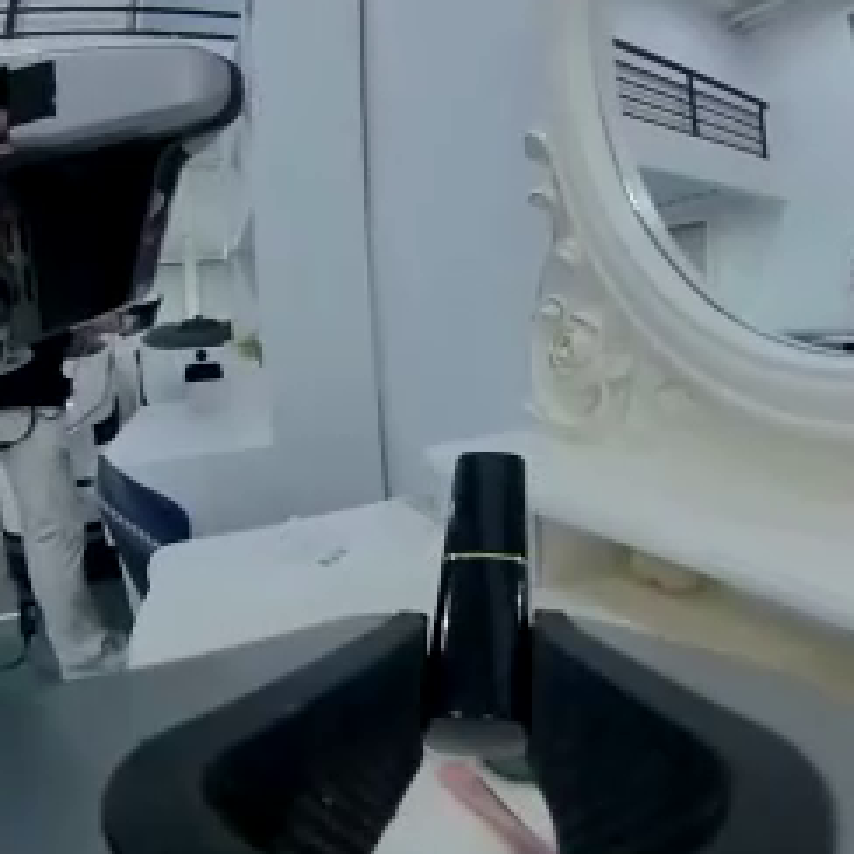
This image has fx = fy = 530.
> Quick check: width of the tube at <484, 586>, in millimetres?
20
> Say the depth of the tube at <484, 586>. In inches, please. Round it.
4
